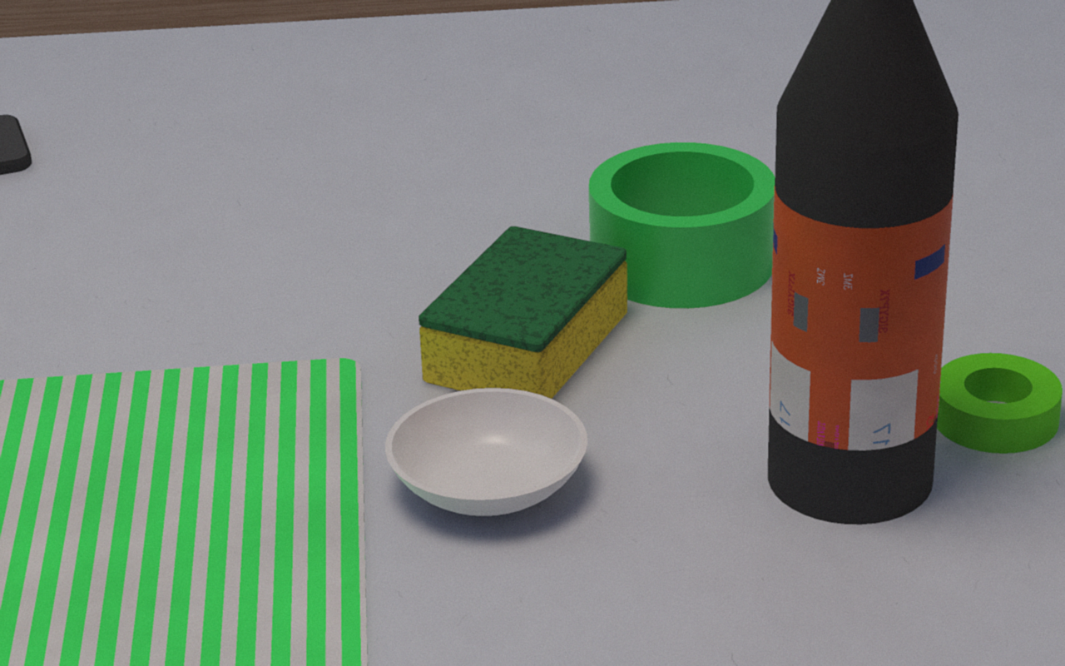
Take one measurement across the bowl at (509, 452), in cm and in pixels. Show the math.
Actual span ≈ 9.1 cm
Edges: (385, 452), (585, 452)
Span in pixels = 585 - 385 = 200 px
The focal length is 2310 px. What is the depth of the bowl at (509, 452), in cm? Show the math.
Distance from the camera = focal length × actual span / span in pixels = 2310 × 9.1 / 200 = 105.1 cm
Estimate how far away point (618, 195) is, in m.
1.246
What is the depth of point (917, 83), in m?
0.940
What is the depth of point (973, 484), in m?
1.058
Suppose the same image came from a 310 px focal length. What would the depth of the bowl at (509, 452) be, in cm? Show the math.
Distance from the camera = focal length × actual span / span in pixels = 310 × 9.1 / 200 = 14.1 cm
